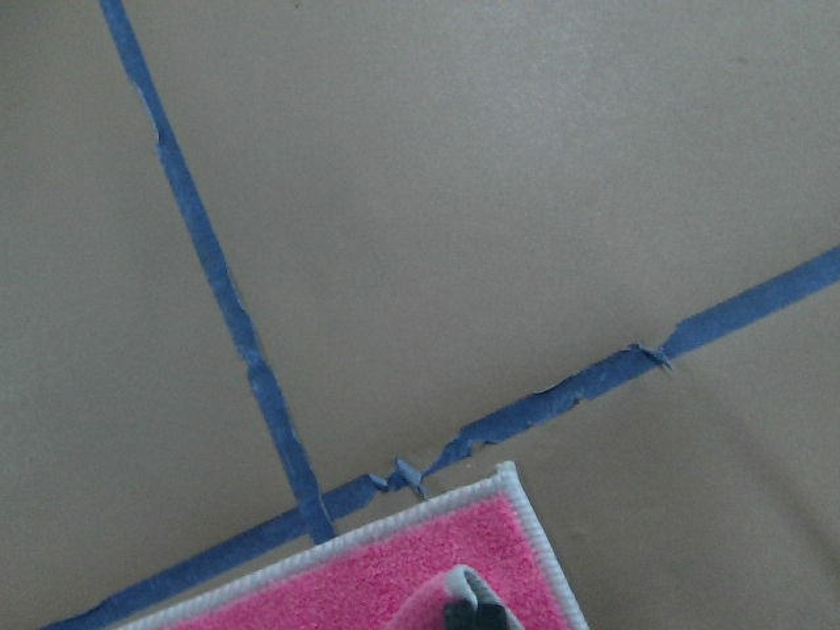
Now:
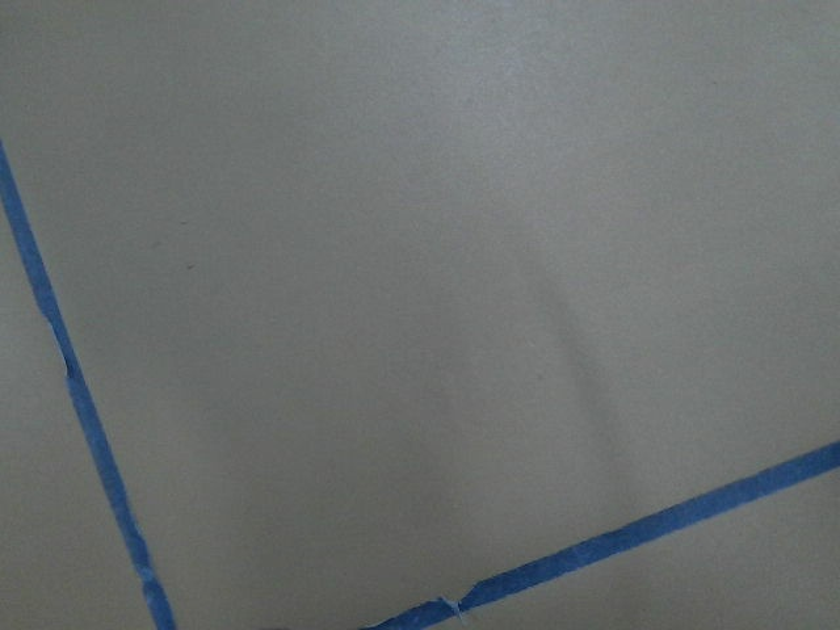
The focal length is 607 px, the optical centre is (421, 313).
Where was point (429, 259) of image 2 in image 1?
out of view
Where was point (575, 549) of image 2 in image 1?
[815, 264]
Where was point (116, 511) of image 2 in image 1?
[215, 286]
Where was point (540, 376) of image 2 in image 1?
[741, 59]
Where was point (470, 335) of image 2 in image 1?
[644, 26]
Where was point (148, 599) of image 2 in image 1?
[255, 386]
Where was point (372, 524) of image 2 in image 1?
[534, 264]
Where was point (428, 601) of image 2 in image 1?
[617, 352]
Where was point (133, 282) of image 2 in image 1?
[233, 32]
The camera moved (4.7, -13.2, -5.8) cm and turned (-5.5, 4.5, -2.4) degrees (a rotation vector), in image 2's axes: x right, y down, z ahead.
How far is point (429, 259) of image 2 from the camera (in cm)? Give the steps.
Same point in image 1: out of view, so can't triangulate
Depth ~ 27.8 cm
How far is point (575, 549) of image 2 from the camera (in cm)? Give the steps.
Same point in image 1: (815, 264)
Lens distortion: small
Without the rotation = (815, 264) rotated by (5.5, -4.5, 2.4) degrees = (757, 223)
Parallax in y = 223 - 549 = -326 px
Pixels from centre = 223 - 313 = -90 px
Depth = (focal length * move down - pixels from centre * move ahead) / parallax = (607 * (-13.2) - (-90) * (-5.8)) / (-326) = (-8012.4 - 522) / (-326) = -8534.4 / (-326) = 26.2 cm
